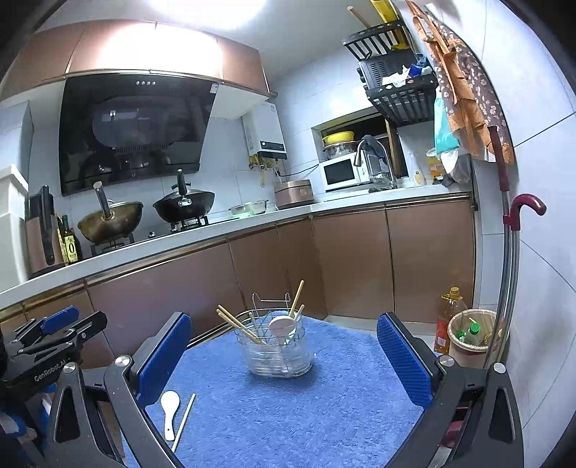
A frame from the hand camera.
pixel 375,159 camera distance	1.4 m
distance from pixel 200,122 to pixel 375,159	1.2 m
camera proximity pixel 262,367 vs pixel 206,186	pixel 262,367
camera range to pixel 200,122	1.1 m
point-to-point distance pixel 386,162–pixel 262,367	1.4 m
